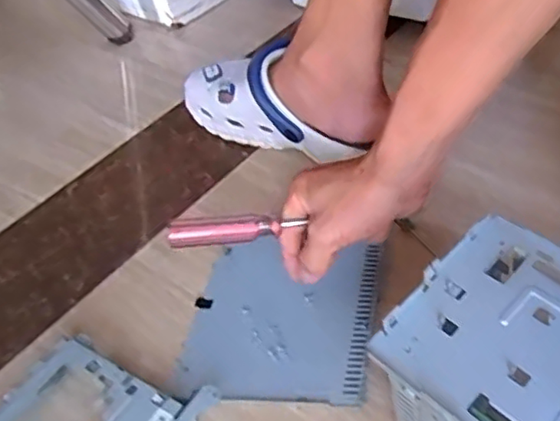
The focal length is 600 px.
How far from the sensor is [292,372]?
1.572 ft

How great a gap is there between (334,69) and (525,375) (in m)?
0.359

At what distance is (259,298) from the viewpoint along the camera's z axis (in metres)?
0.537

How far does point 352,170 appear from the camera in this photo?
451 millimetres

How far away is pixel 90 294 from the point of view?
59.1 cm

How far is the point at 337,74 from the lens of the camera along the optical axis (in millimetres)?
552

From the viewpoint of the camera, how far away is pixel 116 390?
47.7 centimetres

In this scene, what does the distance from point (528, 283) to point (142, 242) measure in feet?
1.375

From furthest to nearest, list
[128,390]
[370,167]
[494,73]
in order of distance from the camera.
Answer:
[128,390] > [370,167] > [494,73]

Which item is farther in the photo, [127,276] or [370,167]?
[127,276]

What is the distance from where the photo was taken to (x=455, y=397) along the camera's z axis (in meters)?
0.265

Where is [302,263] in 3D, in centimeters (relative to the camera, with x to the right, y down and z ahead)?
(2.0, 4.2, 48.6)

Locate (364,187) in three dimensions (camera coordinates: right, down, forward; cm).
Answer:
(6.1, -1.7, 42.8)

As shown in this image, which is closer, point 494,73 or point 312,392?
point 494,73

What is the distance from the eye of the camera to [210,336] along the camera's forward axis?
52.8cm

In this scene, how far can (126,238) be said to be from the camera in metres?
0.636

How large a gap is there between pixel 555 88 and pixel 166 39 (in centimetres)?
55.0

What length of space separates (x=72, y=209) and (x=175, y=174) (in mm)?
106

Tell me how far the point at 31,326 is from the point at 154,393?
0.162 meters

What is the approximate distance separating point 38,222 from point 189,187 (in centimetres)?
15.1

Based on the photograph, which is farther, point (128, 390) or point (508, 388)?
point (128, 390)

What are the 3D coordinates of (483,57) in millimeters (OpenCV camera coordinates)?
(129, -98, 363)

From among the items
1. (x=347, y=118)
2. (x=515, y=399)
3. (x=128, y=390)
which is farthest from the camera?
(x=347, y=118)
